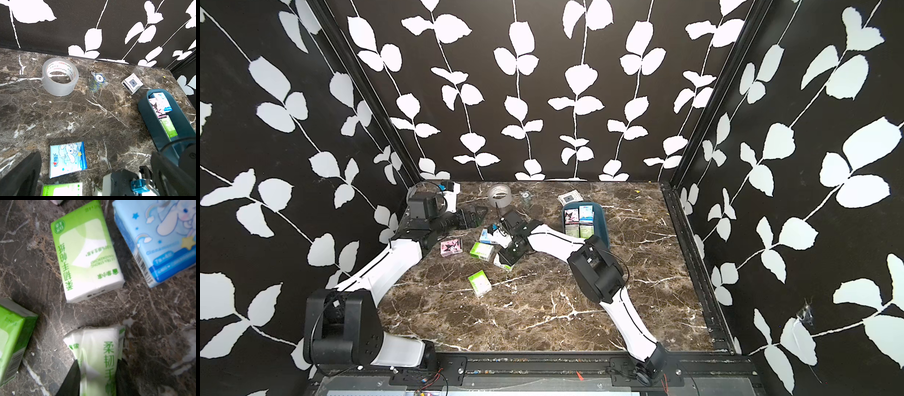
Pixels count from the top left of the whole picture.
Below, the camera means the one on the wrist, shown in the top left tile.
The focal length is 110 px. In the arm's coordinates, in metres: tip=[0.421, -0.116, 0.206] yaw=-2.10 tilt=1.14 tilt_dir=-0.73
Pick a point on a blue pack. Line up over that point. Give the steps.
Blue pack: pixel (67, 159)
Going straight down, the gripper lands at: (64, 170)
Gap right in the picture ~ 0.003 m
Gap up in the picture ~ 0.018 m
Picture right, in the arm's axes = (cos(yaw), sin(yaw)) = (cos(-2.10), sin(-2.10)) = (-0.505, -0.863)
Picture up, in the arm's axes = (-sin(yaw), cos(yaw)) = (0.863, -0.505)
Move = gap right * picture right + gap up * picture up = 0.003 * (-0.505, -0.863) + 0.018 * (0.863, -0.505) = (0.014, -0.012) m
New position = tip + move = (0.421, -0.116) + (0.014, -0.012) = (0.435, -0.128) m
Length of the move = sqrt(0.014**2 + (-0.012)**2) = 0.018 m
Lined up already (within 0.02 m)? 0.018 < 0.02, so yes
